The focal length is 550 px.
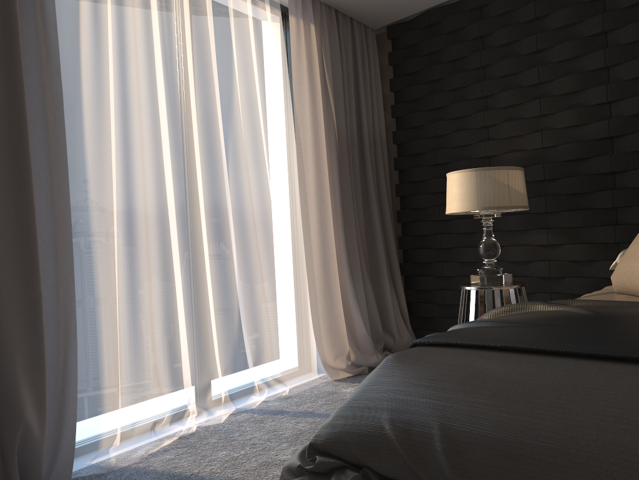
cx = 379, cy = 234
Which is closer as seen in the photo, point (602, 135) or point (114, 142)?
point (114, 142)

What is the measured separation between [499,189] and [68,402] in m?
2.17

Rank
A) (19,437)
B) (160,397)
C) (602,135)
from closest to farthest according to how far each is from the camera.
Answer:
(19,437) < (160,397) < (602,135)

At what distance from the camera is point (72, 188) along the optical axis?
227 cm

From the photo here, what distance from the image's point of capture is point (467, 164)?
3728mm

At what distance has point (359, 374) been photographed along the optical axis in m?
3.63

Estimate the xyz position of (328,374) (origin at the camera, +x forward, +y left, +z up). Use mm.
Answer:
(3493, 328, -887)

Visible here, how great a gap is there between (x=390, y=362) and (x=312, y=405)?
1625 mm

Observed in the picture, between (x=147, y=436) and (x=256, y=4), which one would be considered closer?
(x=147, y=436)

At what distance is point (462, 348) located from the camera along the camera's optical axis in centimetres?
154

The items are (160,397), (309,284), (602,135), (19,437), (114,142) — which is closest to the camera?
(19,437)

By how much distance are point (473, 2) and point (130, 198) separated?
2516 millimetres

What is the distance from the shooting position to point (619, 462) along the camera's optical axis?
100 cm

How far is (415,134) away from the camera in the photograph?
13.3ft

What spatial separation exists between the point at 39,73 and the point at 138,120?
467 millimetres

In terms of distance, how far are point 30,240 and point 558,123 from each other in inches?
109

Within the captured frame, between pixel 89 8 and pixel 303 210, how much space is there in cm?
157

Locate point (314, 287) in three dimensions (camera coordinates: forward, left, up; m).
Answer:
(3.52, 0.42, -0.34)

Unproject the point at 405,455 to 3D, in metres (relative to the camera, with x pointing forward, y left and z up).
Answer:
(1.29, -0.06, -0.52)

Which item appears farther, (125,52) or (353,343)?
(353,343)

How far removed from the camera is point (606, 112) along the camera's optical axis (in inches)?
124

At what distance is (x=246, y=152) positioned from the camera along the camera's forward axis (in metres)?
3.13

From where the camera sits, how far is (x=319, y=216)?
11.7 feet
